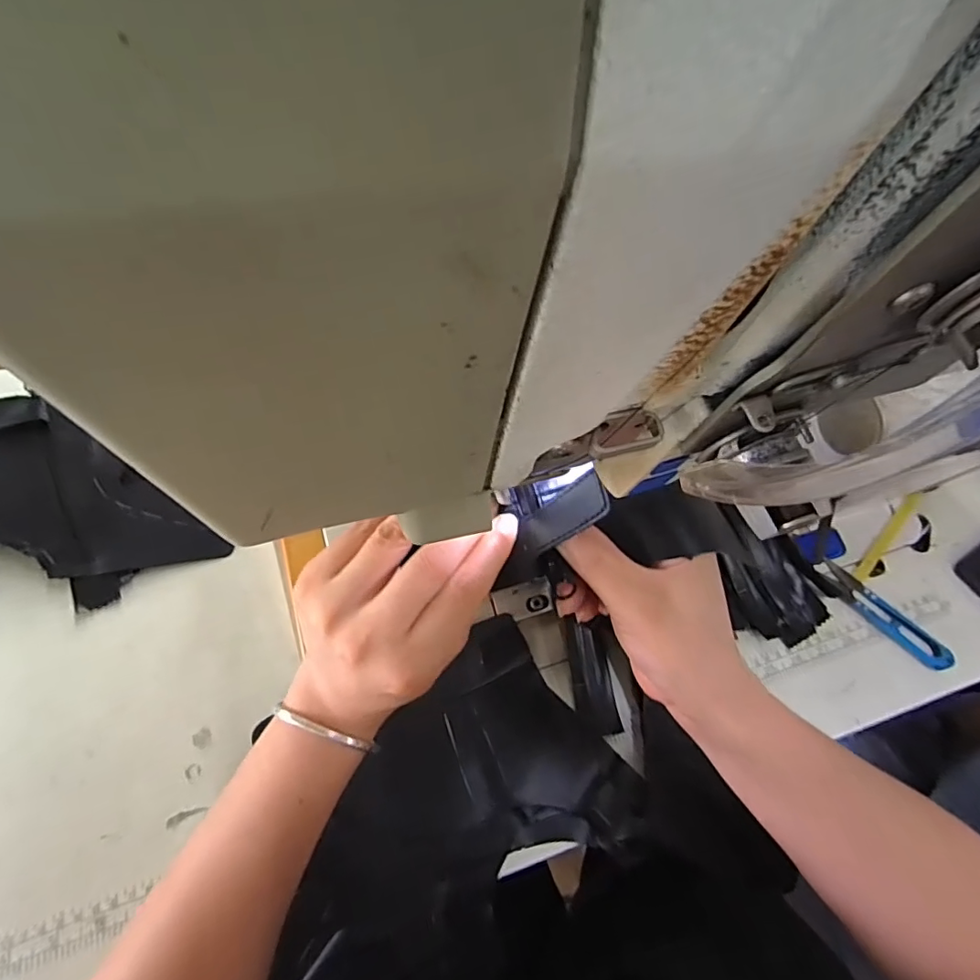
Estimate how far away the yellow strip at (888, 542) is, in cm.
48.9
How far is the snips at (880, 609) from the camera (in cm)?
44.9
